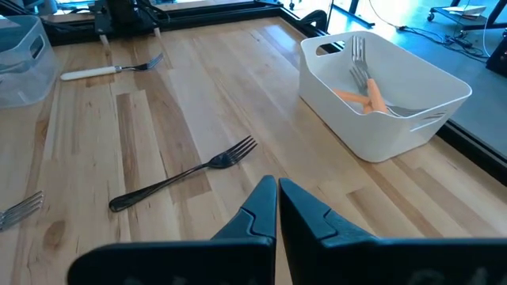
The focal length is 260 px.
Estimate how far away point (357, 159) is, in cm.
32.6
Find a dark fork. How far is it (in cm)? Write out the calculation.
Location: (230, 157)
Edges: (111, 210), (256, 143)
Size in pixels = sqrt((256 - 111)**2 + (210 - 143)**2) = 160 px
Actual size ~ 18.0 cm
Depth = focal length * actual size / size in pixels = 260 * 18.0 / 160 = 29.2 cm
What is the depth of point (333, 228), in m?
0.063
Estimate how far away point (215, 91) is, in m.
0.421
